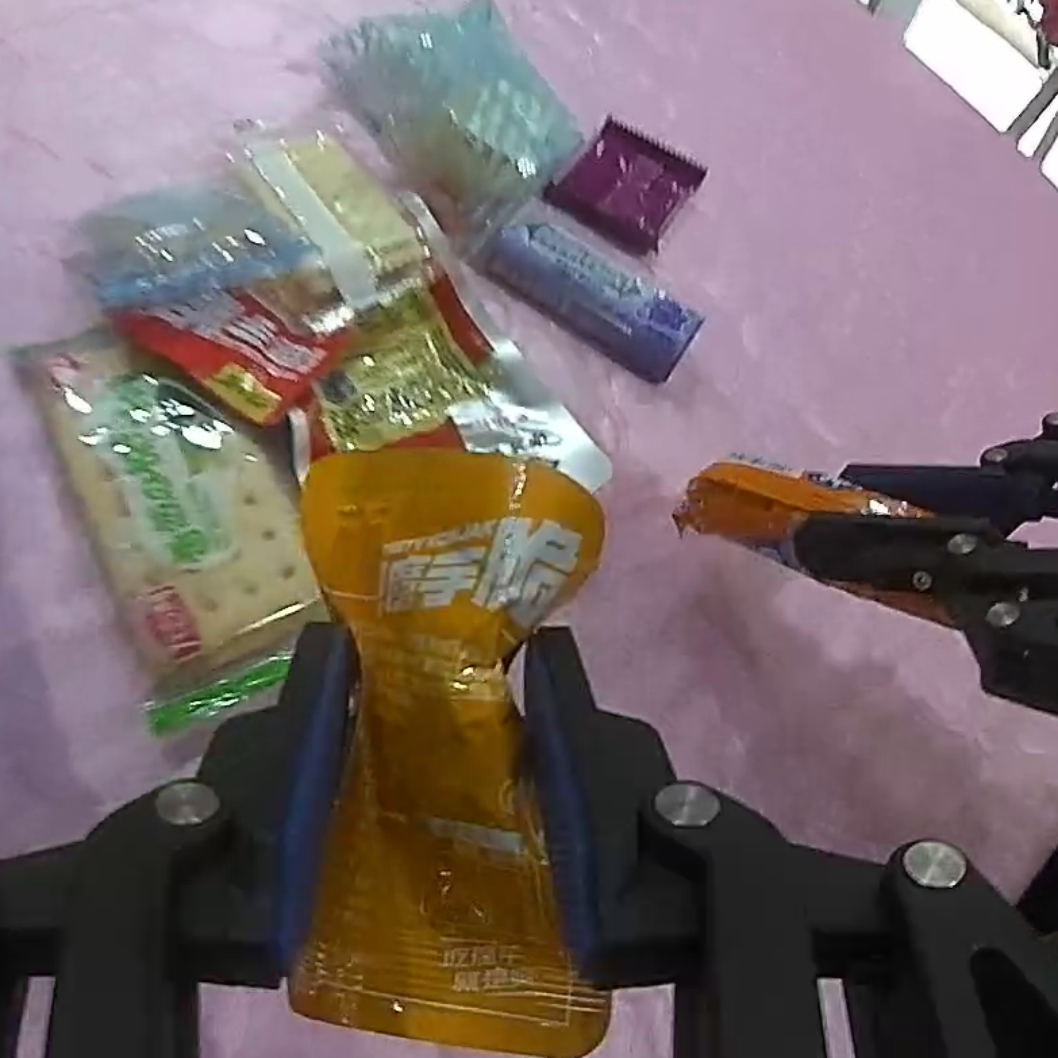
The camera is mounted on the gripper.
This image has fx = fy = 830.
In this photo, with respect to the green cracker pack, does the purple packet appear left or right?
right
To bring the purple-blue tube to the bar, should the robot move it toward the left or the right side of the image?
right
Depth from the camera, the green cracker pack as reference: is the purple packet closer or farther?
farther
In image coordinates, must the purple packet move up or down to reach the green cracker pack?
down
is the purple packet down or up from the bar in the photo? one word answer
up
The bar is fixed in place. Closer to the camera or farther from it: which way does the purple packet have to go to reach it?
closer
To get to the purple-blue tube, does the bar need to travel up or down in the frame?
up
